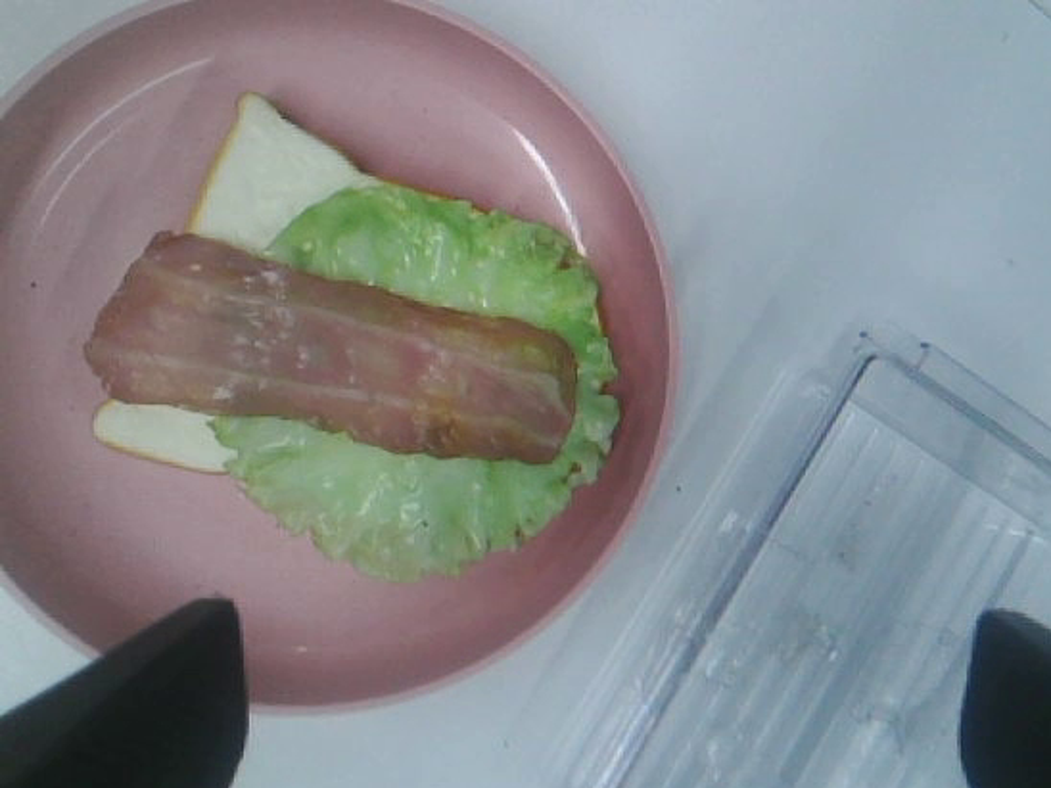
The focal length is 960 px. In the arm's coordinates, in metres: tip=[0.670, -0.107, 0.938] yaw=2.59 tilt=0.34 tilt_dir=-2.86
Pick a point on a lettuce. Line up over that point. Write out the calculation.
Lettuce: at (403, 516)
Going straight down, the gripper lands at: (468, 467)
Error right in the picture ≈ -0.019 m
Error up in the picture ≈ -0.014 m
Picture right, in the arm's axes = (cos(yaw), sin(yaw)) = (cos(2.59), sin(2.59)) = (-0.852, 0.524)
Picture up, in the arm's axes = (-sin(yaw), cos(yaw)) = (-0.524, -0.852)
Move = error right × picture right + error up × picture up = -0.019 × (-0.852, 0.524) + (-0.014) × (-0.524, -0.852) = (0.024, 0.002) m
Target = tip + move = (0.670, -0.107) + (0.024, 0.002) = (0.694, -0.105) m
Length of the move = √(0.024² + 0.002²) = 0.024 m
Already lined up (within 0.02 m)? 0.024 ≥ 0.02, so no
